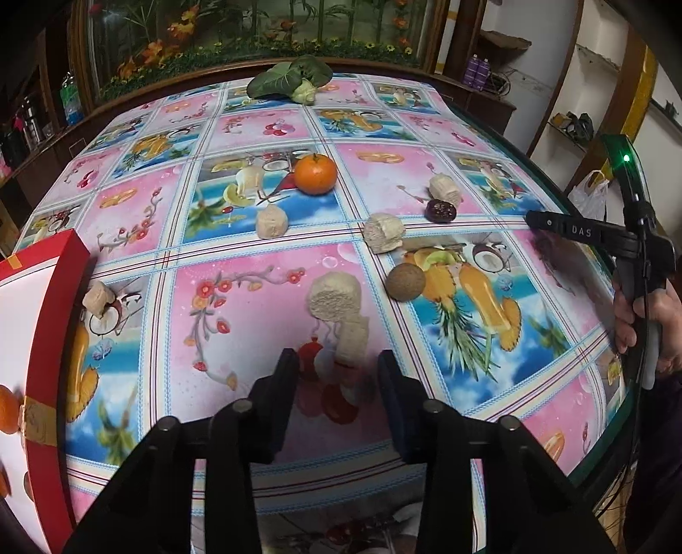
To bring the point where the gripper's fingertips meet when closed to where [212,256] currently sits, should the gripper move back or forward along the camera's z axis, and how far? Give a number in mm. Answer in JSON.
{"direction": "forward", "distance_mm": 31}

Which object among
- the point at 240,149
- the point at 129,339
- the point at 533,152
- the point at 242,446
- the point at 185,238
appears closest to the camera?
the point at 242,446

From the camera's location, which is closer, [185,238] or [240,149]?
[185,238]

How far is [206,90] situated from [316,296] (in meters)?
0.544

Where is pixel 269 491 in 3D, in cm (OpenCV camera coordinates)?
(-3.1, 9.1, 8.9)

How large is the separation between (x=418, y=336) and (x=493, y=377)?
0.177 ft

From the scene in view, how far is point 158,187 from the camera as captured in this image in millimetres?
203

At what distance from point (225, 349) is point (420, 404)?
0.100 m

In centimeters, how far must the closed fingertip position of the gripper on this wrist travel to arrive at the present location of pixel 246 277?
7.4

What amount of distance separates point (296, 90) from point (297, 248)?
13.05 inches

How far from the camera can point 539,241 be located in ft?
0.706

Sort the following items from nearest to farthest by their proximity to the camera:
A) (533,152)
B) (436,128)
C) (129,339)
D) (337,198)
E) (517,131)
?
(129,339) → (337,198) → (436,128) → (533,152) → (517,131)

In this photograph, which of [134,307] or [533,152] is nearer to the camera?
[134,307]

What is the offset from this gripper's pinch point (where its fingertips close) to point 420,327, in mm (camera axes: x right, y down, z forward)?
(48, -12, 16)

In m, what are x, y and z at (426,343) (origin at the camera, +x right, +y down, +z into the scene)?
(0.050, 0.031, 0.141)

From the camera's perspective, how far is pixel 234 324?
0.137 m

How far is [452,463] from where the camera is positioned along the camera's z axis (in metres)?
0.050

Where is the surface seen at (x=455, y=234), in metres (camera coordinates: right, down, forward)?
(0.097, -0.045, 0.199)

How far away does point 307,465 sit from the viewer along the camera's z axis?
9.9 cm

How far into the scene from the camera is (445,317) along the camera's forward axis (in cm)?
15.2

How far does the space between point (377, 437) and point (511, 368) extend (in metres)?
0.095

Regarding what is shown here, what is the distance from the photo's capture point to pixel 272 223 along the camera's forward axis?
0.544 ft

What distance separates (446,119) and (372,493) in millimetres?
552

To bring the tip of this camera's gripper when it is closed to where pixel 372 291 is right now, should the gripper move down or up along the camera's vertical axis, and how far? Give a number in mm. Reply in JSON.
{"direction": "up", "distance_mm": 33}

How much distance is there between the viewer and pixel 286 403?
0.287 feet

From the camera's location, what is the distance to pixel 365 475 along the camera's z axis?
9.8 cm
